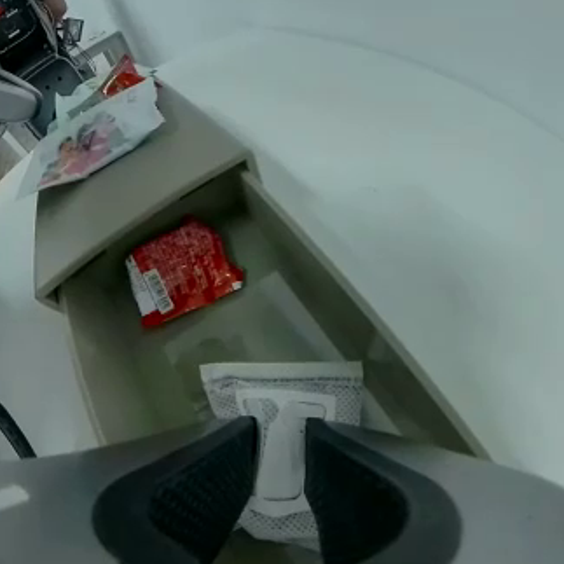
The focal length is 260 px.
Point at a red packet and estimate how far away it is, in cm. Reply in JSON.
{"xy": [177, 273], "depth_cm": 13.3}
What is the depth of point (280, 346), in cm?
12.6
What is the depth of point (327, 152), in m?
0.192
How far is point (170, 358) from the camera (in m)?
0.131
